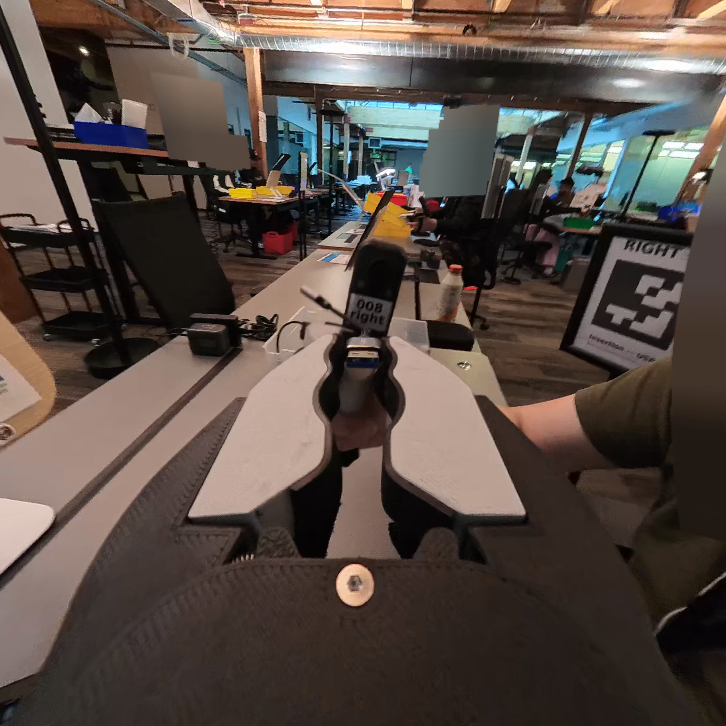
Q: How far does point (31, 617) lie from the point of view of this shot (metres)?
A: 0.293 metres.
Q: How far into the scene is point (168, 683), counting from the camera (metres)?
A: 0.041 metres.
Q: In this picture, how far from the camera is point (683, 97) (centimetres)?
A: Its depth is about 459.1 centimetres.
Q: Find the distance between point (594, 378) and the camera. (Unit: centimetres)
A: Close to 214.7 centimetres.
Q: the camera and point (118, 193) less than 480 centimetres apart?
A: yes
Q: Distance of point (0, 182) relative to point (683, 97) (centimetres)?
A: Straight line: 891.7 centimetres.
